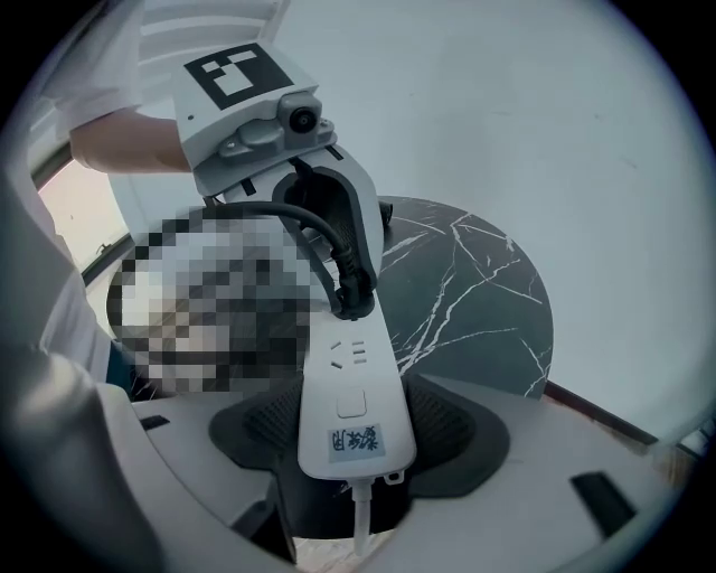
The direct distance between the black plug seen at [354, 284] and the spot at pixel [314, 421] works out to 0.082 metres.
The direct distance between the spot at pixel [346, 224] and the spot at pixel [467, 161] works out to 0.523 metres.
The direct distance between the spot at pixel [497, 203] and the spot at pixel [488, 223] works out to 0.155 metres.
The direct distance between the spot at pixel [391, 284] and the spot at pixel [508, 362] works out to 0.139 metres.
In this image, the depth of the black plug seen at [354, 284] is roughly 0.112 metres.
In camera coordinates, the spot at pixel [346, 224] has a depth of 0.116 metres.
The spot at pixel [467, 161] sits 0.369 metres from the camera.
